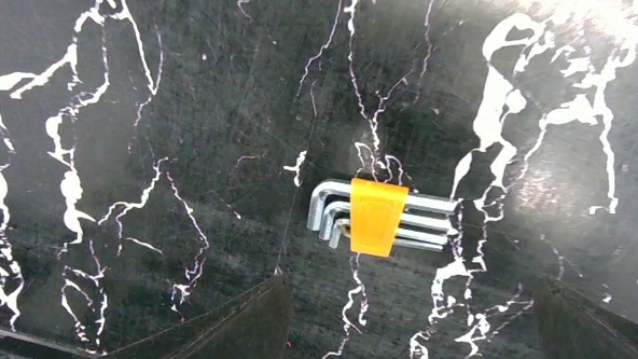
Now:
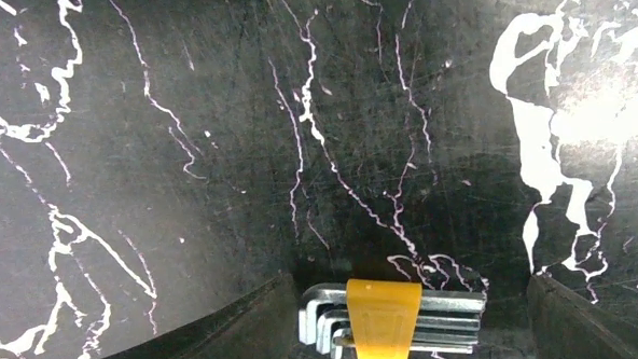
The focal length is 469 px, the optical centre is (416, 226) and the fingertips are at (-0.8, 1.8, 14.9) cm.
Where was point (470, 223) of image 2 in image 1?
[425, 142]
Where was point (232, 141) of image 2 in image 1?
[286, 0]
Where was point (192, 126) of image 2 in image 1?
out of view
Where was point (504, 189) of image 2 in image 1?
[459, 127]
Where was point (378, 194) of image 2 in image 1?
[372, 91]
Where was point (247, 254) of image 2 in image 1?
[250, 92]
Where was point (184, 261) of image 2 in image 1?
[196, 76]
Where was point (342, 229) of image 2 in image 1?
[333, 105]
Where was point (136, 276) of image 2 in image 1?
[146, 68]
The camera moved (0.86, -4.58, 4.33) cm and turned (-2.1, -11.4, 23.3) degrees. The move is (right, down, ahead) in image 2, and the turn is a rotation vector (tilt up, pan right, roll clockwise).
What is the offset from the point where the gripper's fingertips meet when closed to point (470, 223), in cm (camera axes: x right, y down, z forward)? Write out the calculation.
Match in image 1: (425, 142)
Lens distortion: small
Corrected for the turn = (425, 142) rotated by (2.1, 11.4, -23.3) degrees = (479, 107)
Disparity in y = 107 - 223 = -116 px
Pixels from centre = 107 - 226 = -119 px
Depth = (focal length * move down - pixels from centre * move ahead) / disparity = (469 * (-4.58) - (-119) * 4.33) / (-116) = (-2148.02 - (-515.27)) / (-116) = -1632.75 / (-116) = 14.1 cm
Right of the camera = (x - centre x) * depth / focal length = (470 - 416) * 14.1 / 469 = 1.6 cm
Down from the camera = (y - centre y) * depth / focal length = (223 - 226) * 14.1 / 469 = -0.1 cm
From the fingertips = (right, down, depth) - fingertips = (1.6, -0.1, 14.1) - (-0.8, 1.8, 14.9) = (2.4, -1.9, -0.8) cm
Would closing now pinch that exact spot? no
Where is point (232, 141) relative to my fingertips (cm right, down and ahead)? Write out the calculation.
Match in image 1: (286, 0)
Lens distortion: small
Corrected for the turn = (286, 0) rotated by (2.1, 11.4, -23.3) degrees = (301, 41)
Disparity in y = 41 - 141 = -100 px
Pixels from centre = 41 - 226 = -185 px
Depth = (focal length * move down - pixels from centre * move ahead) / disparity = (469 * (-4.58) - (-185) * 4.33) / (-100) = (-2148.02 - (-801.05)) / (-100) = -1346.97 / (-100) = 13.5 cm
Right of the camera = (x - centre x) * depth / focal length = (232 - 416) * 13.5 / 469 = -5.3 cm
Down from the camera = (y - centre y) * depth / focal length = (141 - 226) * 13.5 / 469 = -2.4 cm
From the fingertips = (right, down, depth) - fingertips = (-5.3, -2.4, 13.5) - (-0.8, 1.8, 14.9) = (-4.5, -4.2, -1.4) cm
Would closing now pinch that exact spot? no
